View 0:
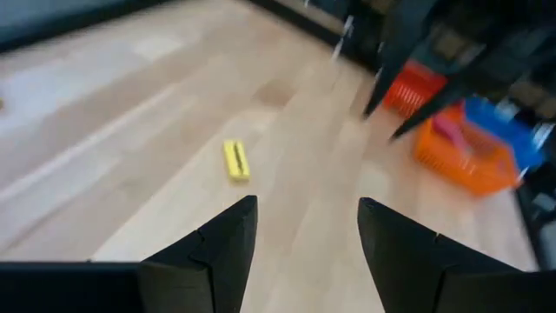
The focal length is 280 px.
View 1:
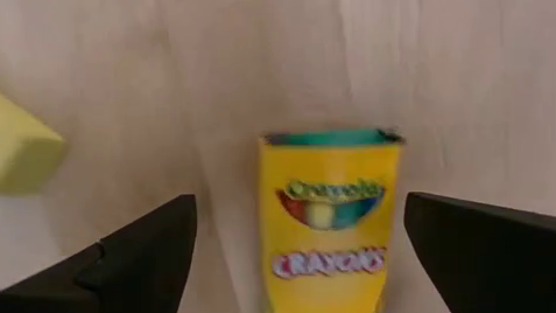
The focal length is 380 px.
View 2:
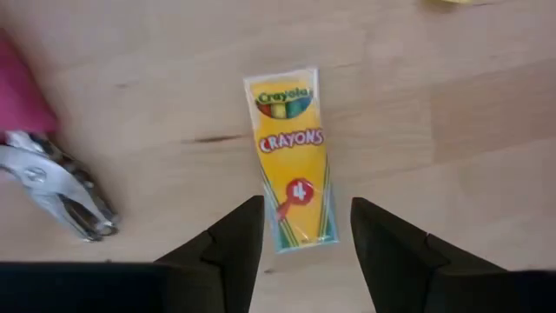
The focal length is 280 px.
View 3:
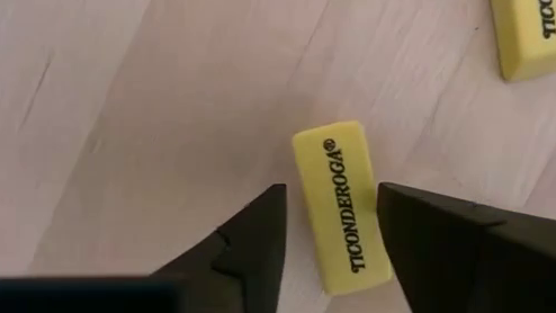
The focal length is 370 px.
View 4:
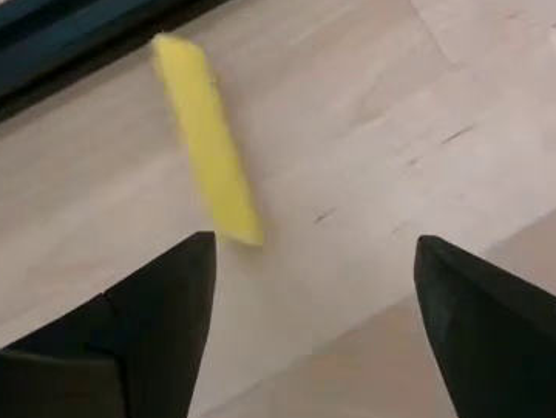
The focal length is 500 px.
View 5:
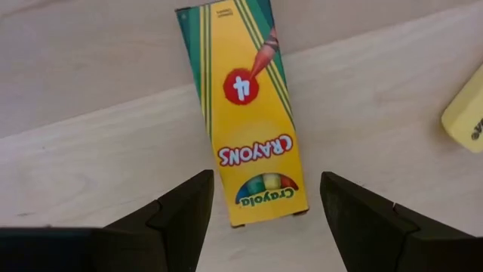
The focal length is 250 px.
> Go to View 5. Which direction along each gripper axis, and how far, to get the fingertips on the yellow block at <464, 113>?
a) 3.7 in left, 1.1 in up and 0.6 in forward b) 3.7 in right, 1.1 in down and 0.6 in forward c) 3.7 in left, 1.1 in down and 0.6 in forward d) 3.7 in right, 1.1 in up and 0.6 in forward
d
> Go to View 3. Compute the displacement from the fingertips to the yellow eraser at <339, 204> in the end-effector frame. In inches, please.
0.0 in right, 0.0 in down and 0.1 in back
